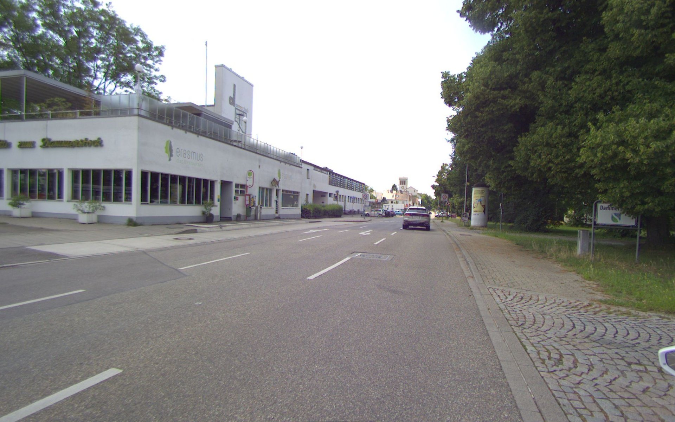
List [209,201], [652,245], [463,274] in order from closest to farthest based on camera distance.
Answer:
1. [463,274]
2. [652,245]
3. [209,201]

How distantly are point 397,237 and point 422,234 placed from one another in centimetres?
267

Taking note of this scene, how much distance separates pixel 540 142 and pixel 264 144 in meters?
21.7

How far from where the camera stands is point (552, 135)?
35.7 feet

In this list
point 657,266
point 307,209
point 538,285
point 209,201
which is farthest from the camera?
point 307,209

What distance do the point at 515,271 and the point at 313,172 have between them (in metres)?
47.1

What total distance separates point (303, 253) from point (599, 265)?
724 centimetres

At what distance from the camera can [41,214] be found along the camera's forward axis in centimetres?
1754

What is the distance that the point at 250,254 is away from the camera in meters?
9.27

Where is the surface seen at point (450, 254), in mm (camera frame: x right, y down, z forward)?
(3352, 1184, 10470)

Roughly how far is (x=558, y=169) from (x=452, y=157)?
29675mm

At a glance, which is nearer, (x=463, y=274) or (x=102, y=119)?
(x=463, y=274)

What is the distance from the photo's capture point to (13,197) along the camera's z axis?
17076mm

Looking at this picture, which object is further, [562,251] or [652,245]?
[652,245]

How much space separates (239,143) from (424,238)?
1593 cm

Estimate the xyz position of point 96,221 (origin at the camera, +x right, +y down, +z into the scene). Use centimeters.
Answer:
(-1133, 33, 1609)

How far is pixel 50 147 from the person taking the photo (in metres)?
17.3

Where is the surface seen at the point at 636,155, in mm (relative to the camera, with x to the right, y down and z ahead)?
(7040, -1333, 8232)

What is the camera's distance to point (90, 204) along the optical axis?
54.2 feet

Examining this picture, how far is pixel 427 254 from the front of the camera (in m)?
10.1

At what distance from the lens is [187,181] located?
2221cm

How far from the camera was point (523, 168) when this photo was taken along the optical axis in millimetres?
12441

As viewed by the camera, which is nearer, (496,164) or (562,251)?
(562,251)
